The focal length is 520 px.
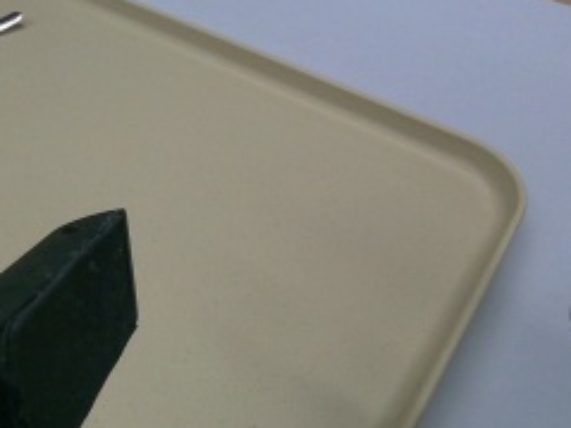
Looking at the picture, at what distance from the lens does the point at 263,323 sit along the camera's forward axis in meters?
0.169

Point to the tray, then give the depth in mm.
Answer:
[223,154], 227 mm

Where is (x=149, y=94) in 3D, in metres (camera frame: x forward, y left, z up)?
(0.257, 0.066, 0.059)

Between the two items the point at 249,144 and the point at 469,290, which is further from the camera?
the point at 249,144

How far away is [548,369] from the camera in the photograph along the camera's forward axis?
0.161 meters

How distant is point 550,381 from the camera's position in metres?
0.158

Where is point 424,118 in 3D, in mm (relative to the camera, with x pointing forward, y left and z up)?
(230, -63, 43)

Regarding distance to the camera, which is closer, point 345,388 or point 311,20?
point 345,388

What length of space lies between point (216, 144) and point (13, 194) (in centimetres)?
8.3

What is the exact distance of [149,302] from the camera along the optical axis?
17.4 centimetres

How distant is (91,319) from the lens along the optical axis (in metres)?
0.079

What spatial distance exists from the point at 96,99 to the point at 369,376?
183mm

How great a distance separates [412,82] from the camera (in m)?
0.274

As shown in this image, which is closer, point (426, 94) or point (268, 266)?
point (268, 266)

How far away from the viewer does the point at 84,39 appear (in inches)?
11.45

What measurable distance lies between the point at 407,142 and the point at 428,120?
1.3cm

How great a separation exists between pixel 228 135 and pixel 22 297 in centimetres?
17.6

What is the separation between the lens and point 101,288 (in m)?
0.082
